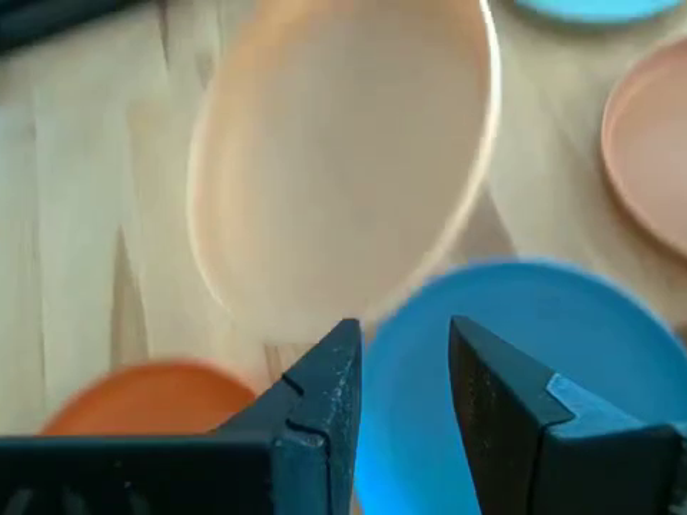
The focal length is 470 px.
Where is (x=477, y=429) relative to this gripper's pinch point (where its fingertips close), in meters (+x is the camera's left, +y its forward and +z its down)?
(-0.009, -0.025, 0.012)

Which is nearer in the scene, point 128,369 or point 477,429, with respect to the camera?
point 477,429

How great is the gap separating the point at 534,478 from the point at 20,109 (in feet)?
1.758

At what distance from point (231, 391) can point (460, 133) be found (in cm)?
21.2

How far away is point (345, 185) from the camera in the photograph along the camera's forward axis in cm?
20.6

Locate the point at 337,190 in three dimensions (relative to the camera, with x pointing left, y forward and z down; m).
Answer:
(0.003, 0.208, -0.030)

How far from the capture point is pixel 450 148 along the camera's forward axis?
0.574ft

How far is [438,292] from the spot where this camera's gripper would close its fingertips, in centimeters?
18.3

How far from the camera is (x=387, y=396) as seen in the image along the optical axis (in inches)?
11.01

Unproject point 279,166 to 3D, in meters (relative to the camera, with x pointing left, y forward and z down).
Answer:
(0.031, 0.231, -0.045)

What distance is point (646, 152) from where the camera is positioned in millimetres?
320

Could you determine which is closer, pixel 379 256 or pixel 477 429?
pixel 477 429

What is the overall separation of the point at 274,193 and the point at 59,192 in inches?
10.83

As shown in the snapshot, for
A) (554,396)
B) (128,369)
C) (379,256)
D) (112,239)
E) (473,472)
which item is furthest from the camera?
(112,239)

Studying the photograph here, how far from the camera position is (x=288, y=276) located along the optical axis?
0.214 metres

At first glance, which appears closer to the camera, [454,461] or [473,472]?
[473,472]

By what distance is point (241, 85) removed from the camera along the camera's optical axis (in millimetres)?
246

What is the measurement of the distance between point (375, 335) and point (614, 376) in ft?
0.471

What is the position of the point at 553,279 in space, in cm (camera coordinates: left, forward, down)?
(-12.8, 27.8, 1.4)

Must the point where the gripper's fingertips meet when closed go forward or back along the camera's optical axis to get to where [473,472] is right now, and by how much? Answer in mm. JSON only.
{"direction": "back", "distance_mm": 22}

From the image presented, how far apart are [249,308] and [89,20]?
0.416 meters

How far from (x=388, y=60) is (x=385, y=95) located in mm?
16

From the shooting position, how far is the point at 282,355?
322 millimetres

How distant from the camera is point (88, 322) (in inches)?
14.08

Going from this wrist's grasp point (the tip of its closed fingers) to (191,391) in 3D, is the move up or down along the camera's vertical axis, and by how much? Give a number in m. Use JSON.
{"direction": "down", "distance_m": 0.068}

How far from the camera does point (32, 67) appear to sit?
1.523 ft

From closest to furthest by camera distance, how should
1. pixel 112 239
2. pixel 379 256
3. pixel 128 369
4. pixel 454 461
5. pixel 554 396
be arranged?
pixel 554 396
pixel 379 256
pixel 454 461
pixel 128 369
pixel 112 239
